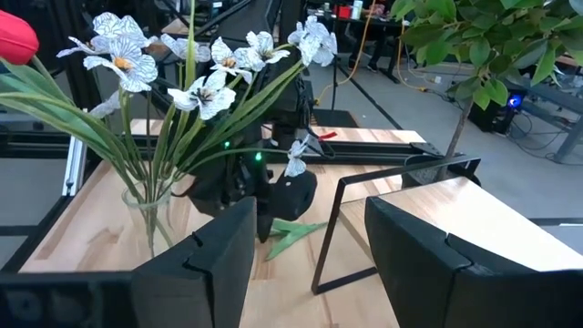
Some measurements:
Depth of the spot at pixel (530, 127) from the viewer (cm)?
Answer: 303 cm from the camera.
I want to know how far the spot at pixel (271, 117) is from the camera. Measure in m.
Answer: Depth: 0.58 m.
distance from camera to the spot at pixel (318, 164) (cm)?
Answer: Roughly 64 cm.
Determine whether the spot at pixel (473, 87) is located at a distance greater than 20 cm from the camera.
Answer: yep
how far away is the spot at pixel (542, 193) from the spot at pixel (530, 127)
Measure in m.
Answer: It comes to 1.19 m.
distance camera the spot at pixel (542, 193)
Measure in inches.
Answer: About 86 in from the camera.
